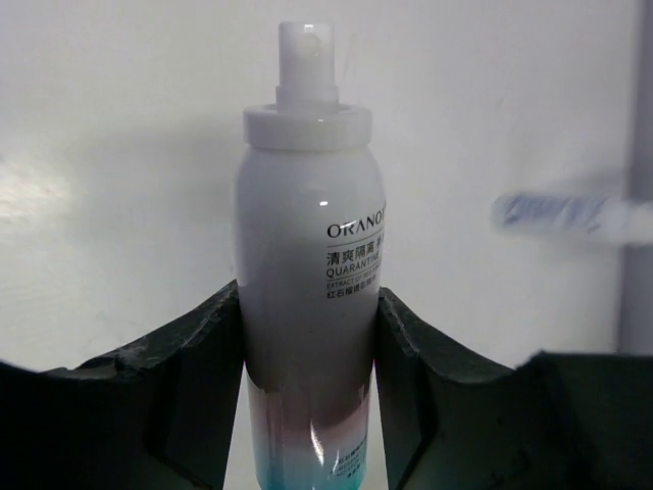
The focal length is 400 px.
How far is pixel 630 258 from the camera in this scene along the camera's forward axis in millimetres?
620

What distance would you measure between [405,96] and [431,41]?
0.059 meters

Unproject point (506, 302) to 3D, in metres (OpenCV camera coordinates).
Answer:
(0.216, 0.065, 0.479)

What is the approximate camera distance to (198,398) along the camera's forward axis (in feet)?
0.288

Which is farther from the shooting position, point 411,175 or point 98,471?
point 411,175

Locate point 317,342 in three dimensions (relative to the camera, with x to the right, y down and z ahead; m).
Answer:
(-0.002, 0.025, 0.106)

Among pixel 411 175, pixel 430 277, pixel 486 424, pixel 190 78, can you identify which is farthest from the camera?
pixel 430 277

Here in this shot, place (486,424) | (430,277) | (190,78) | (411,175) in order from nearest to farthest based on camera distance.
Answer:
(486,424), (190,78), (411,175), (430,277)

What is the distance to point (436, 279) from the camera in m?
0.415

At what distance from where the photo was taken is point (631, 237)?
0.337 m

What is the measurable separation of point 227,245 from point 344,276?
0.708 ft

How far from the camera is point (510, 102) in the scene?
0.432 m

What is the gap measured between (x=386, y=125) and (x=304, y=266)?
0.950 feet

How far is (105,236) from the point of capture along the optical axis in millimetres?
261

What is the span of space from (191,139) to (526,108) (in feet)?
1.215

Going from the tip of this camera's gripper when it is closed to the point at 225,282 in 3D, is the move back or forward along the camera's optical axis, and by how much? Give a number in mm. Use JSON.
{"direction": "forward", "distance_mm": 156}

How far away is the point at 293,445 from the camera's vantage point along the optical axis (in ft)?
0.410

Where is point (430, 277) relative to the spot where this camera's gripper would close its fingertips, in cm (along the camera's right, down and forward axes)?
(11.2, 1.2, 26.1)

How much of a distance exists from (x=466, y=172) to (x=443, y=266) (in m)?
0.101

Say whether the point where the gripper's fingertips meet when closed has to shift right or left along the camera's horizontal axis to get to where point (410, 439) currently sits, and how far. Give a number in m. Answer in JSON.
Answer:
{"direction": "right", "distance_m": 0.022}

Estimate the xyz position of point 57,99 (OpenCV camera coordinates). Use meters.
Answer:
(-0.161, -0.090, 0.238)

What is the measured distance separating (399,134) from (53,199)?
0.274 meters

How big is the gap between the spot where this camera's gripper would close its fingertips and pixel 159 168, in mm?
177

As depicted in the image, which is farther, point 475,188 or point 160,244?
point 475,188

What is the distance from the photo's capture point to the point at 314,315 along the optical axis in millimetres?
102

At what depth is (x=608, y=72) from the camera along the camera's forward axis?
516 millimetres
